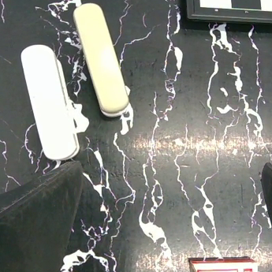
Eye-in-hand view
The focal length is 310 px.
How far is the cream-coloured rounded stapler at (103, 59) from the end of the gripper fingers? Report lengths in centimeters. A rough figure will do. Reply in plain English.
It's 17 cm.
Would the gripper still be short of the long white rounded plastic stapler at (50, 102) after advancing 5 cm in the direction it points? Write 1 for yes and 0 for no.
1
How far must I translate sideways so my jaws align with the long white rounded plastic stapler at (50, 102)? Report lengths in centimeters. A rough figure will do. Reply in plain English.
From here, 11 cm to the left.
